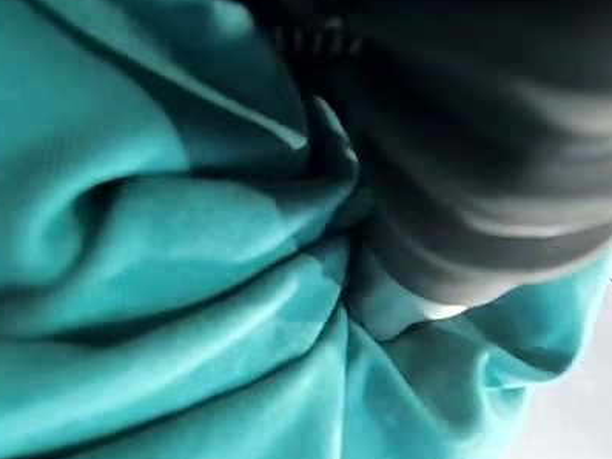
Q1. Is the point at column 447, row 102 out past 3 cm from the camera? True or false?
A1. True

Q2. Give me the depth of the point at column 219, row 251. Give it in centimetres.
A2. Approx. 7 cm

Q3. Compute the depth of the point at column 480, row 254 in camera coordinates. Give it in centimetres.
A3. Approx. 8 cm

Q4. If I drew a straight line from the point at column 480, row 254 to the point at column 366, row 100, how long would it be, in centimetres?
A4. Approx. 3 cm

